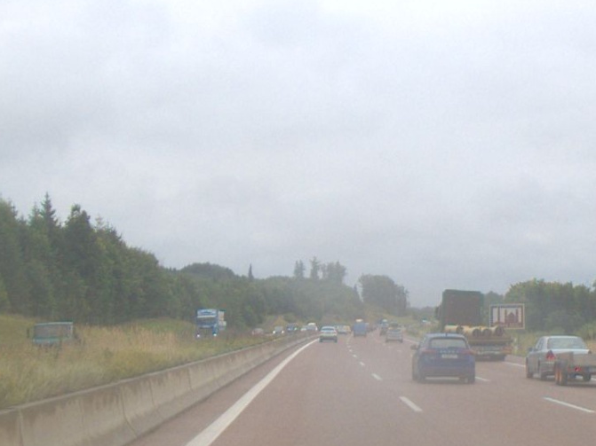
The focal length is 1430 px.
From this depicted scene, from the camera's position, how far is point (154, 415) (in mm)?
22540

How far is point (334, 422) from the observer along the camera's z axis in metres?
24.6

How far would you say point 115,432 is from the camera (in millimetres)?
18475

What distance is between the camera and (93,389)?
18.3 metres

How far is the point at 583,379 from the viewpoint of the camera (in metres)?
40.4

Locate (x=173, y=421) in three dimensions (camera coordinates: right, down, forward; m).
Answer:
(-2.13, 3.24, 24.48)

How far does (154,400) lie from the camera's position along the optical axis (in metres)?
23.3

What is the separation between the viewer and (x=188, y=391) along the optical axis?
29580 millimetres

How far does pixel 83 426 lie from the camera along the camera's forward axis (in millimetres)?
16364

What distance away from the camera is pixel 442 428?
2309 cm
